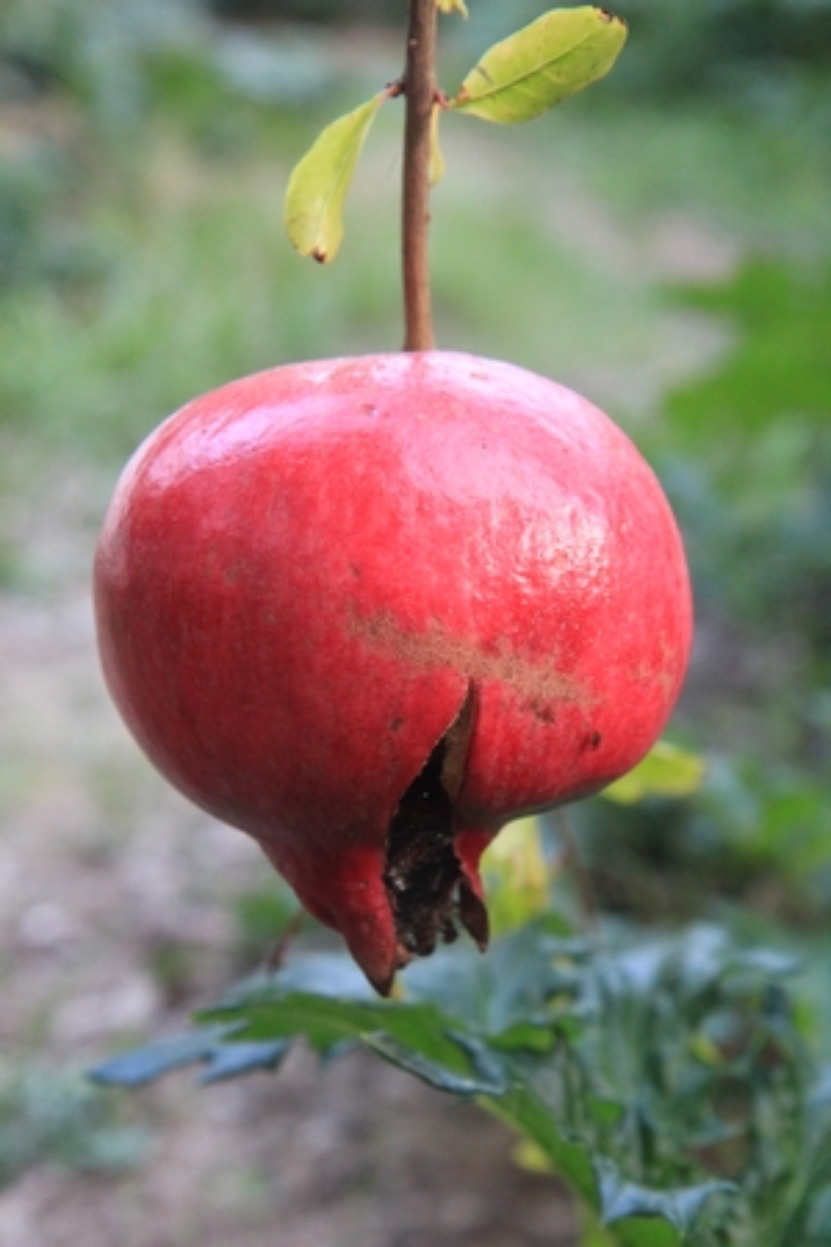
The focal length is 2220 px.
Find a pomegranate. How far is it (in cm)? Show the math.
Pixel: (389, 624)
Edges: (106, 669), (682, 575)
Apparent span = √((682 - 106)² + (669 - 575)²) = 584 px
Real span ≈ 8.5 cm
Depth = focal length × real span / apparent span = 2220 × 8.5 / 584 = 32.3 cm
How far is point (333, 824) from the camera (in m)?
0.33
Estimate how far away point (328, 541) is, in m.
0.32
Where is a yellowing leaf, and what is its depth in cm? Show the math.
Pixel: (328, 184)
Edges: (300, 253), (383, 92)
Apparent span = √((383 - 300)² + (253 - 92)²) = 181 px
Real span ≈ 2.9 cm
Depth = focal length × real span / apparent span = 2220 × 2.9 / 181 = 35.6 cm
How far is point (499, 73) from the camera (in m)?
0.35
